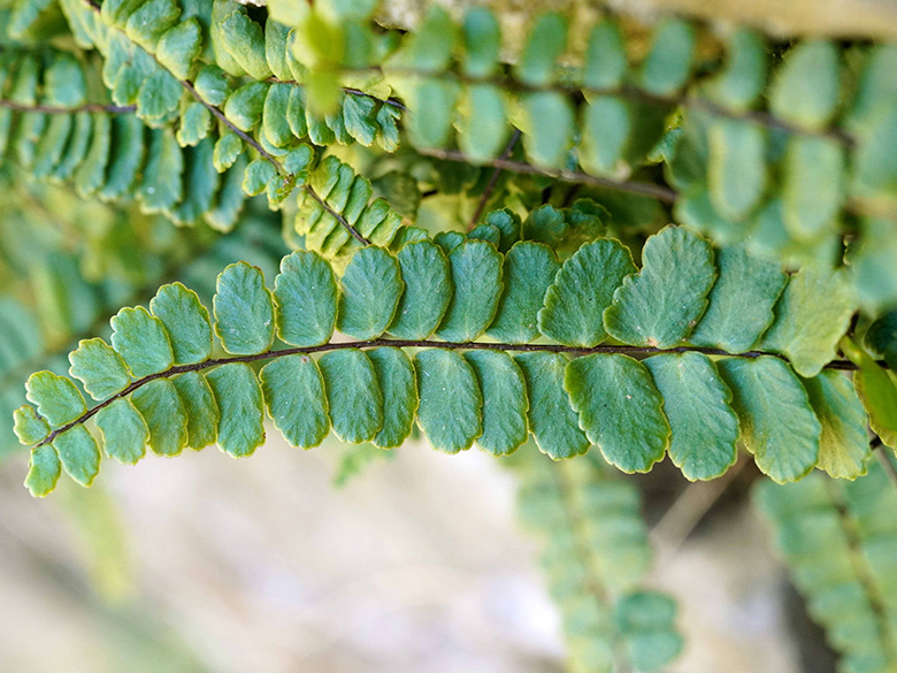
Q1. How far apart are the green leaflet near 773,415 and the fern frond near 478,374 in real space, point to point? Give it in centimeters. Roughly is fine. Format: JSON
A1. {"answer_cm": 2}

